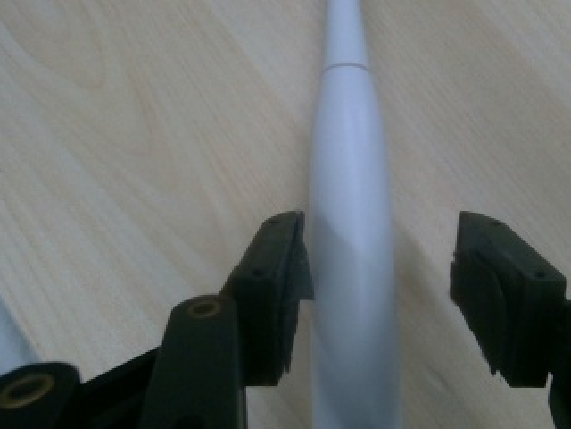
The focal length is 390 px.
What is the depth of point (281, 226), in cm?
9.0
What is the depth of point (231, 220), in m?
0.131
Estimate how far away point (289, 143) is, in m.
0.136
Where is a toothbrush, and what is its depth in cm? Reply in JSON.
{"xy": [355, 358], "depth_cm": 8.9}
